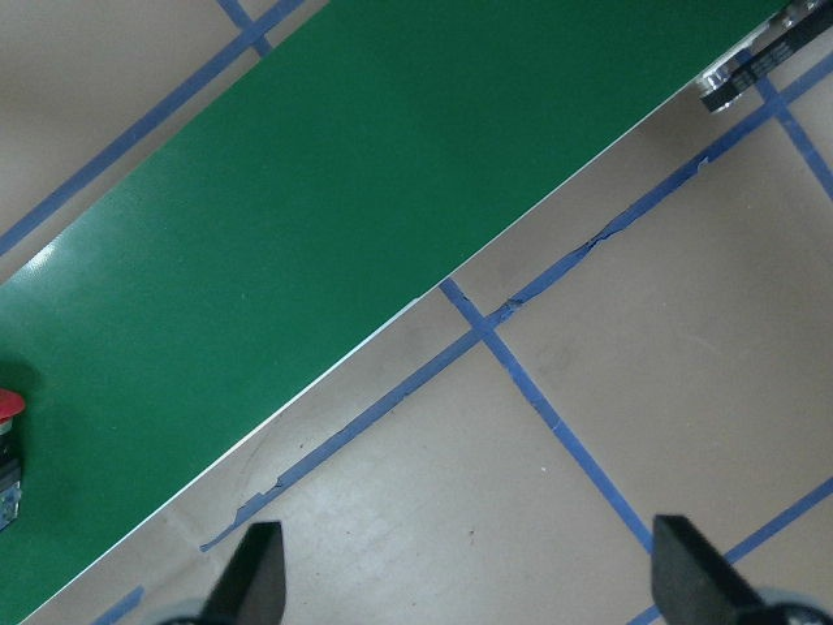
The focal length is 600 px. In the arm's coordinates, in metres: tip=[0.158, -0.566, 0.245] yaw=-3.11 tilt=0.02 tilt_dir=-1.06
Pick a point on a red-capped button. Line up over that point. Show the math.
Red-capped button: pixel (13, 404)
Going straight down, the gripper lands at: (443, 373)
Error right in the image ≈ -0.234 m
Error up in the image ≈ 0.000 m
Image right, in the arm's axes = (cos(yaw), sin(yaw)) = (cos(-3.11), sin(-3.11)) = (-1.000, -0.032)
Image up, in the arm's axes = (-sin(yaw), cos(yaw)) = (0.032, -1.000)
Move = error right × image right + error up × image up = -0.234 × (-1.000, -0.032) + 0.000 × (0.032, -1.000) = (0.234, 0.007) m
Target = tip + move = (0.158, -0.566) + (0.234, 0.007) = (0.392, -0.559) m
Distance to move = √(0.234² + 0.007²) = 0.234 m
Lined up already (within 0.02 m)? 0.234 ≥ 0.02, so no
